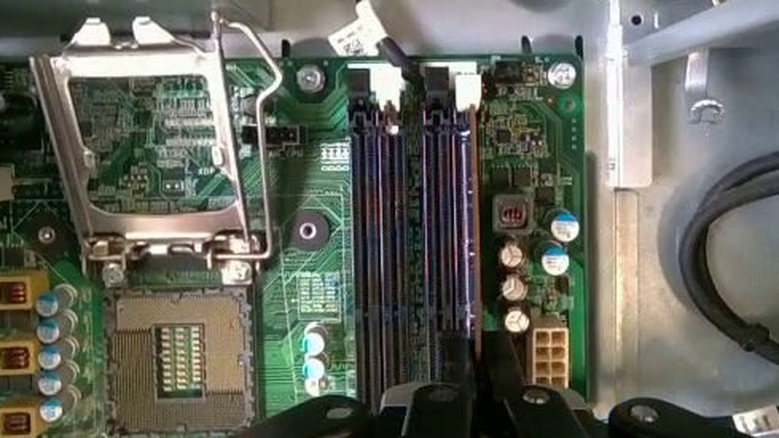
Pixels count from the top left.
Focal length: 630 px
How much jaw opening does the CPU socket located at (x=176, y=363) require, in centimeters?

That'd be about 4.1 centimeters.

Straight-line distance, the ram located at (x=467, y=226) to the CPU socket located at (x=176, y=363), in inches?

Around 3.7 inches.

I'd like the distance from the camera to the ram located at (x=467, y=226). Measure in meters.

It's about 0.169 meters away.

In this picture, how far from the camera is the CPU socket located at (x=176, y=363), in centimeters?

Looks like 17.9 centimeters.

